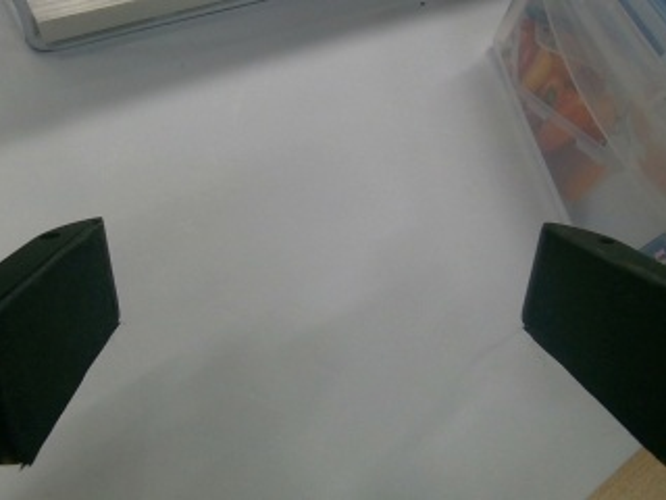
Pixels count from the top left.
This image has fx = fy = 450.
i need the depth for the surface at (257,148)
17.4 cm
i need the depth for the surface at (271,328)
13.7 cm
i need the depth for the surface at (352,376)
13.4 cm
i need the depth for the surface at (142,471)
11.0 cm
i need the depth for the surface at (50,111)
16.5 cm
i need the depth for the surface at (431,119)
20.2 cm
